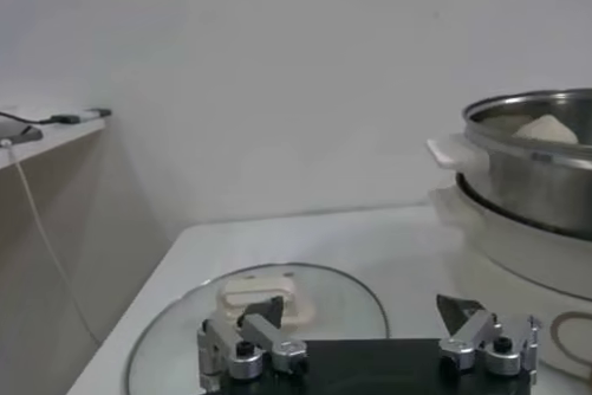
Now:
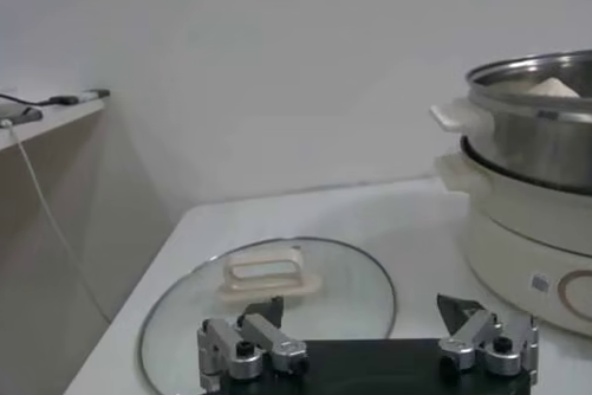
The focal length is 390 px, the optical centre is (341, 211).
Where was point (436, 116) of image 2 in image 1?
[432, 151]
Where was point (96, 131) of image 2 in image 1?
[95, 150]
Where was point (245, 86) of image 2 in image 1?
[245, 111]
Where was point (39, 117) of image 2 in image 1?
[39, 137]
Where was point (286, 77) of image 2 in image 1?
[286, 103]
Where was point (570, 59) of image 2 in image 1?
[565, 97]
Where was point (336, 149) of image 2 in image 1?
[333, 174]
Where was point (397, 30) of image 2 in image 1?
[397, 61]
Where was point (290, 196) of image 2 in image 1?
[286, 220]
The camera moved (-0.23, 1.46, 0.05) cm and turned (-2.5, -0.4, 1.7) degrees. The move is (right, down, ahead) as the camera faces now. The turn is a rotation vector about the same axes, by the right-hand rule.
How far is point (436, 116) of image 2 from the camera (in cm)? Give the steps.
In image 1: (432, 151)
Lens distortion: small
Corrected for the turn = (432, 151) rotated by (2.5, 0.4, -1.7) degrees = (434, 131)
Parallax in y = 131 - 116 = 15 px
Pixels from centre = 131 - 211 = -80 px
Depth = (focal length · move down - pixels from centre · move ahead) / parallax = (390 · 1.46 - (-80) · 0.05) / 15 = (569.4 - (-4)) / 15 = 573.4 / 15 = 38.2 cm
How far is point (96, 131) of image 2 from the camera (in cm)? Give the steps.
In image 1: (95, 150)
Lens distortion: small
Corrected for the turn = (95, 150) rotated by (2.5, 0.4, -1.7) degrees = (95, 140)
Parallax in y = 140 - 131 = 9 px, too small to triangulate
Depth ≈ 66.6 cm
